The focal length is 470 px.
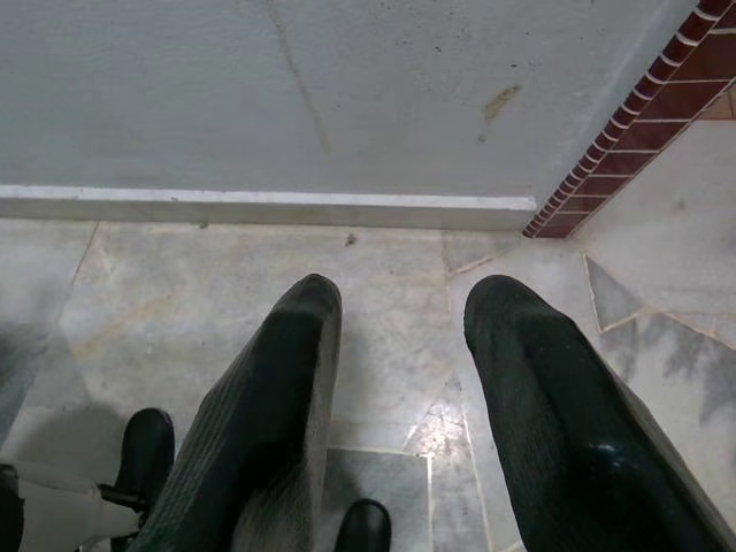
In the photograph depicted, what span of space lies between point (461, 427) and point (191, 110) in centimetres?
51.1

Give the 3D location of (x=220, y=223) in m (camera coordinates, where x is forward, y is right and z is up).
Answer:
(0.733, -0.233, 0.077)

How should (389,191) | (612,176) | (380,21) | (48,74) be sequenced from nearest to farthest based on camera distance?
(380,21), (48,74), (612,176), (389,191)

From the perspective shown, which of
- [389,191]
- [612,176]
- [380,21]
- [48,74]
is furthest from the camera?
[389,191]

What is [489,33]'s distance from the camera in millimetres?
363

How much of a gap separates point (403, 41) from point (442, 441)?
1.617ft

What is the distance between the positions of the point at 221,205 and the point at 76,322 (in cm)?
29.4

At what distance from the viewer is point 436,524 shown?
601 millimetres

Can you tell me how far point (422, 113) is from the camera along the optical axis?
454 mm

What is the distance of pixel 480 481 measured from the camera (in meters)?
0.612

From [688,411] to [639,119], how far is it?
44.0cm

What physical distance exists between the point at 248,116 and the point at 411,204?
25.1cm

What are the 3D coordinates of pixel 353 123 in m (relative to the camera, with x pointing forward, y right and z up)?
(0.474, -0.015, 0.152)

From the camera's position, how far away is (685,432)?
61.9 cm

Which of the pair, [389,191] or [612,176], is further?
[389,191]

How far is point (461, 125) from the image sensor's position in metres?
0.471

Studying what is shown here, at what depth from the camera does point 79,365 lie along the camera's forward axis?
0.689 metres

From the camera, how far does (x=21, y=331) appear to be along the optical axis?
0.707 meters

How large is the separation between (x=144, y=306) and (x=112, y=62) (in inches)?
15.75

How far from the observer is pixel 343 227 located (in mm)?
720

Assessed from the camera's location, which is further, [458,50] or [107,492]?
[107,492]

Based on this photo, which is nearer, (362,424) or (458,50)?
(458,50)

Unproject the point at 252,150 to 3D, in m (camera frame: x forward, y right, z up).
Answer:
(0.533, -0.133, 0.140)
